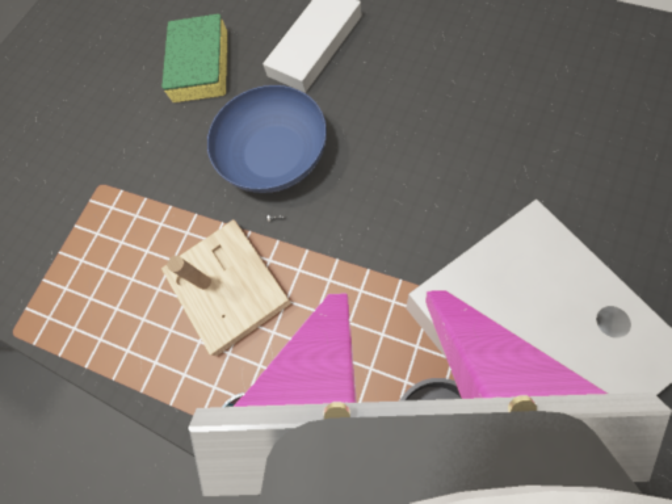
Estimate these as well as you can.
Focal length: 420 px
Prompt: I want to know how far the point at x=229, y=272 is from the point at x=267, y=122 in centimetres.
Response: 20

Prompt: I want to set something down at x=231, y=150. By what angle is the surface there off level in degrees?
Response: 28

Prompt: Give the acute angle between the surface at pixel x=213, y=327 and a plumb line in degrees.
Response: 90

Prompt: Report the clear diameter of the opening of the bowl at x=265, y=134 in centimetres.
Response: 14

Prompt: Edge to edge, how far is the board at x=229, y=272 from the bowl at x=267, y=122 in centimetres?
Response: 4

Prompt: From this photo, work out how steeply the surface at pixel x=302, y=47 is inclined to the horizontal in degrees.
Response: 0

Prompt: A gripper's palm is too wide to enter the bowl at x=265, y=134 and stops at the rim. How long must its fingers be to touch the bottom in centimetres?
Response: 3

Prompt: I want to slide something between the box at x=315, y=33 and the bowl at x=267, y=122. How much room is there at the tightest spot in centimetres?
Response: 3

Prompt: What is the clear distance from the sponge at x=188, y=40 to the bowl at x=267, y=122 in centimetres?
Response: 5

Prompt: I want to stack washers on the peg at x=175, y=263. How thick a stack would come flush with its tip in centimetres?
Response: 7

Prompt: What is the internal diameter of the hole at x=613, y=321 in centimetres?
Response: 3

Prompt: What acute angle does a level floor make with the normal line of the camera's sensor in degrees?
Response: 69

